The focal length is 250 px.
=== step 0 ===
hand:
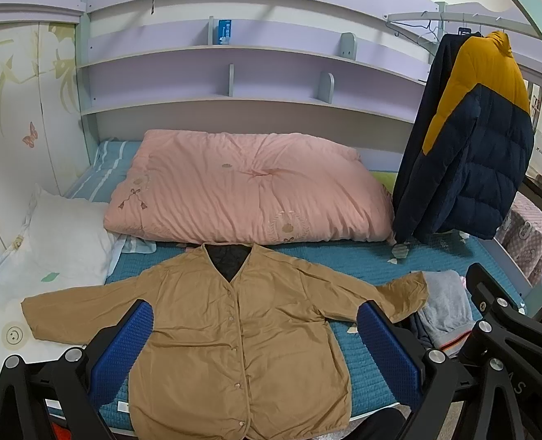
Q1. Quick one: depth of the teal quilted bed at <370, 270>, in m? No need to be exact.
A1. 0.79 metres, roughly.

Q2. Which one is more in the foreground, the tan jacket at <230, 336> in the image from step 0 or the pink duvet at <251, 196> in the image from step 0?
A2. It's the tan jacket.

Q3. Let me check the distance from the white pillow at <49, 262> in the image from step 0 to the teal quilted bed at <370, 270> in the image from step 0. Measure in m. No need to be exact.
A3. My estimate is 1.01 metres.

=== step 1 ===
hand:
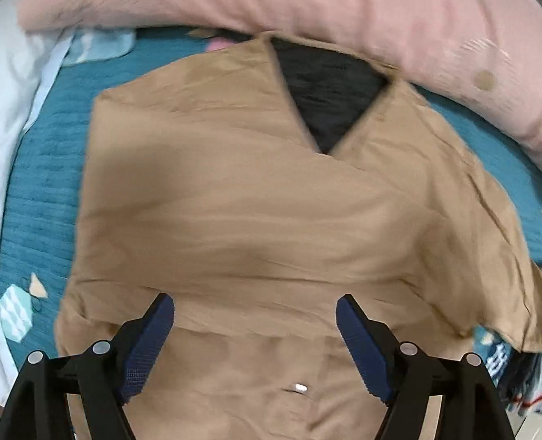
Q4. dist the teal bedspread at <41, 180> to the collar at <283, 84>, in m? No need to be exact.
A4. Roughly 0.29 metres.

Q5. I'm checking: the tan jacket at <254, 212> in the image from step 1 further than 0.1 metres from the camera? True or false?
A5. True.

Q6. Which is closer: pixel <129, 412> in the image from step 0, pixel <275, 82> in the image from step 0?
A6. It's pixel <129, 412> in the image from step 0.

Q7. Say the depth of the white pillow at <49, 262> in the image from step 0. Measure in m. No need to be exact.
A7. Around 0.51 metres.

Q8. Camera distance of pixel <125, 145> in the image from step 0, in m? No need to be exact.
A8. Approximately 1.06 metres.

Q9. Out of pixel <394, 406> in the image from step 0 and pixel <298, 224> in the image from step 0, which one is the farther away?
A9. Pixel <298, 224> in the image from step 0 is the more distant one.

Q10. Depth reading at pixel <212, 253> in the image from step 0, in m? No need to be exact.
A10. That's 0.74 metres.

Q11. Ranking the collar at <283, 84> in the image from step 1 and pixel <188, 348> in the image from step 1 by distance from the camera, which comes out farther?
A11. It would be the collar at <283, 84> in the image from step 1.

